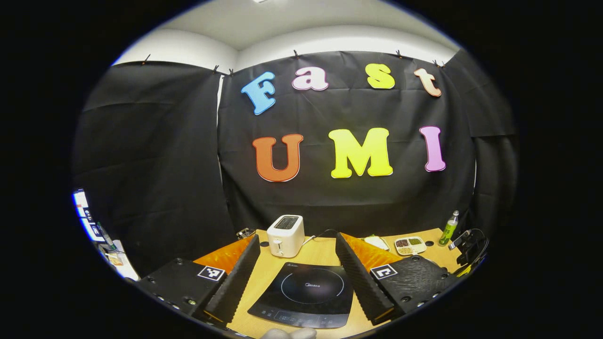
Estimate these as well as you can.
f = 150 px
(1) If I'm looking through this camera, how far away is the boxy white toaster @ x=285, y=234? A rough figure will do. Reply in plain English.
Solution: Close to 521mm.
(2) distance from camera to the divided tray @ x=410, y=245? A rough figure will do. Reply in plain English.
Solution: About 466mm from the camera.
(3) Tell me how far into the scene the spot at x=384, y=124 sits, measured from the camera. A rough figure will do. Reply in plain English.
Solution: About 679mm.
(4) Can you estimate how far the spot at x=186, y=163 is from the spot at x=296, y=264? A rough figure will do. Reply in plain English.
Solution: Somewhere around 811mm.
(5) Work out how far the spot at x=186, y=163 is from the camera's viewpoint. A rough figure will do. Reply in plain English.
Solution: Somewhere near 685mm.
